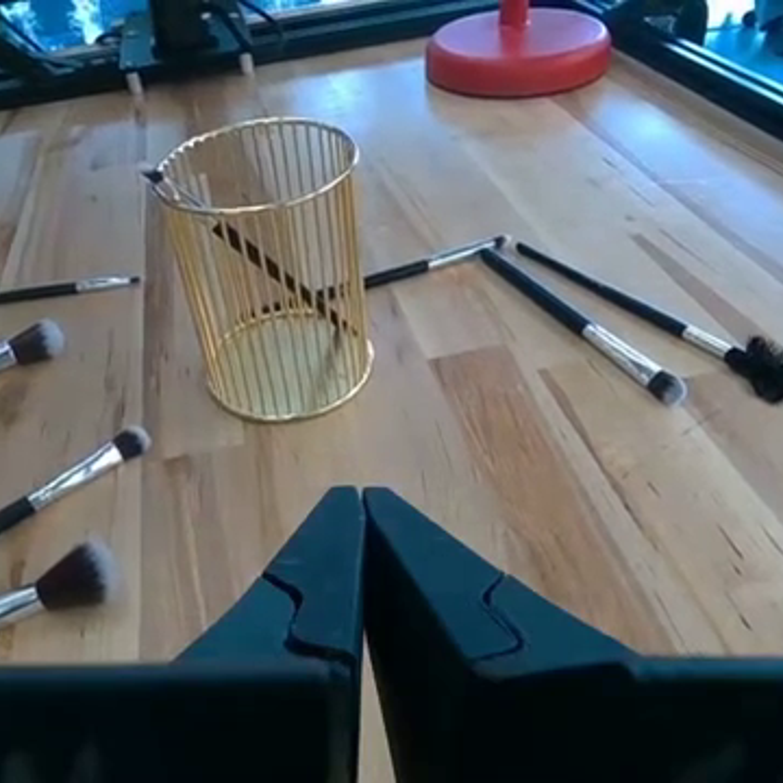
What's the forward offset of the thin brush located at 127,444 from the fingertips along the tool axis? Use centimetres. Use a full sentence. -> The fingertips would draw even with the thin brush located at 127,444 after a forward move of 18.0 centimeters.
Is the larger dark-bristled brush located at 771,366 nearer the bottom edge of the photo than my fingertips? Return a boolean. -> False.
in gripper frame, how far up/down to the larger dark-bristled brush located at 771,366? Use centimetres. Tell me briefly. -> It's 3.5 centimeters down in the gripper's frame.
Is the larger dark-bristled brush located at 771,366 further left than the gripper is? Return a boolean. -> false
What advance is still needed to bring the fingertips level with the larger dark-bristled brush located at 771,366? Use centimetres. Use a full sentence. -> To be level with the larger dark-bristled brush located at 771,366, the gripper must still advance 18.1 centimeters.
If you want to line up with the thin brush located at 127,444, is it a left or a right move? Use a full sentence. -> To bring the tool in line with the thin brush located at 127,444, nudge it left.
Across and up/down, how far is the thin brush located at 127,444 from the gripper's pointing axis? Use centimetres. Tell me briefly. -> Move the gripper 8.5 centimeters left and 7.1 centimeters down.
